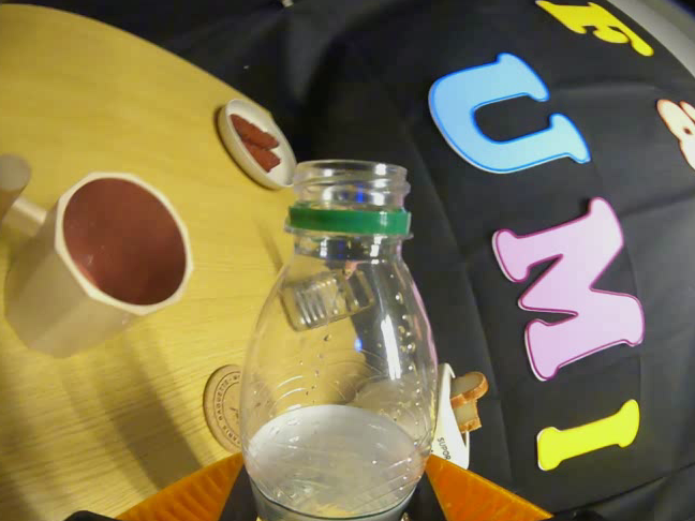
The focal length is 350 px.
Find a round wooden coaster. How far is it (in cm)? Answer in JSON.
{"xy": [225, 381], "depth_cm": 27.3}
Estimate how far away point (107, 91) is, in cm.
28.9
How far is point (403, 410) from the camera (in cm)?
9.4
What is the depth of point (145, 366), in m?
0.219
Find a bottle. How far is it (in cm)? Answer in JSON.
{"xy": [340, 370], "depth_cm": 9.0}
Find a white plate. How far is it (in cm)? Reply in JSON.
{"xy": [230, 110], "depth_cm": 52.6}
